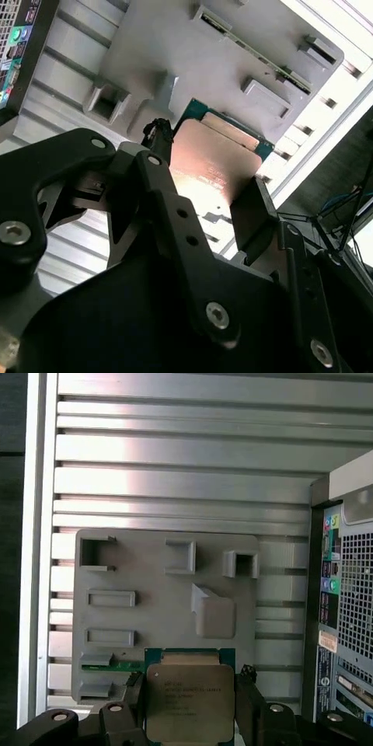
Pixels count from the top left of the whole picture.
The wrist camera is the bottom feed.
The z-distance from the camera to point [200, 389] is 37 cm.
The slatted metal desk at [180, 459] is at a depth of 37 cm.
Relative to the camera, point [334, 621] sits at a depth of 33 cm.
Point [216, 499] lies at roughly 37 cm from the camera.
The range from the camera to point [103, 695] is 34 cm.
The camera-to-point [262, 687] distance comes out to 38 cm.
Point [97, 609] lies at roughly 36 cm from the camera.
